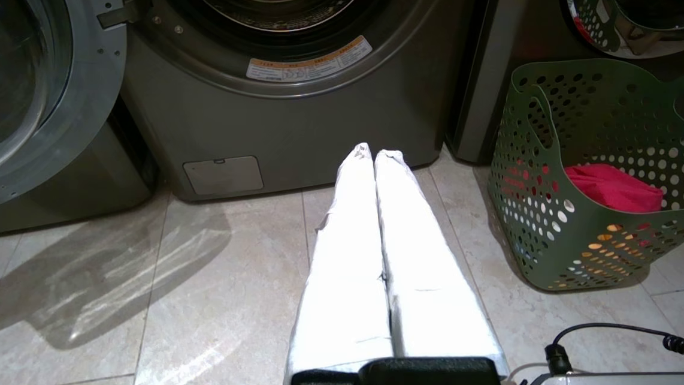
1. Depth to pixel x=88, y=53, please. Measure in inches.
It's roughly 21.2 inches from the lens.
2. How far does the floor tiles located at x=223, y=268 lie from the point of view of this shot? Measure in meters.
Somewhere near 0.838 meters.
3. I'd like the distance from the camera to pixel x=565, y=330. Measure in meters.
It's about 0.740 meters away.
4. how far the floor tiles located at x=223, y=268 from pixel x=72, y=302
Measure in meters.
About 0.312 meters, straight-line.
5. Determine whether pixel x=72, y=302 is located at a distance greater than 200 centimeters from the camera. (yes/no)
No
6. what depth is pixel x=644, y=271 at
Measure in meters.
It's 0.815 meters away.
